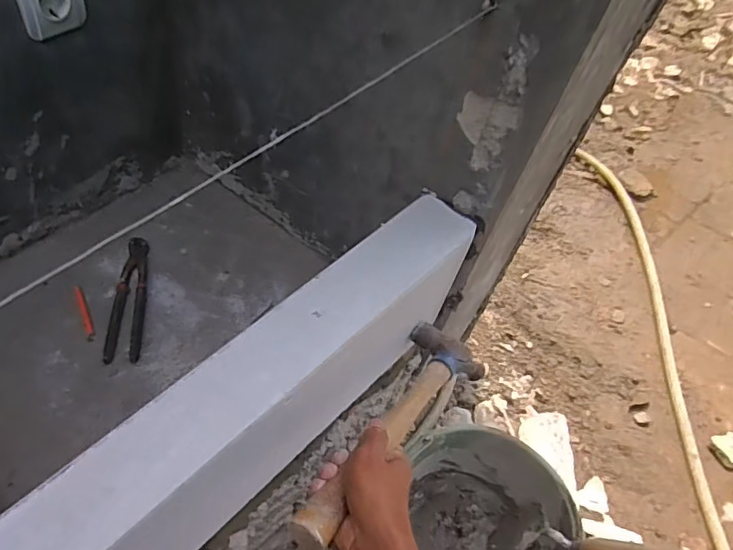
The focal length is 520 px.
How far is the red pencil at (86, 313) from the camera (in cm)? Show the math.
Edge pixels: (78, 286), (92, 340)
Actual size across the view ≈ 8.2 cm
Apparent size = √((92 − 78)² + (340 − 286)²) = 56 px
Depth = focal length × actual size / apparent size = 520 × 8.2 / 56 = 76.1 cm
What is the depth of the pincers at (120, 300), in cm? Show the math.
Edge pixels: (130, 239), (112, 360)
Actual size across the view ≈ 18.3 cm
Apparent size = √((130 − 112)² + (360 − 239)²) = 122 px
Depth = focal length × actual size / apparent size = 520 × 18.3 / 122 = 78.0 cm
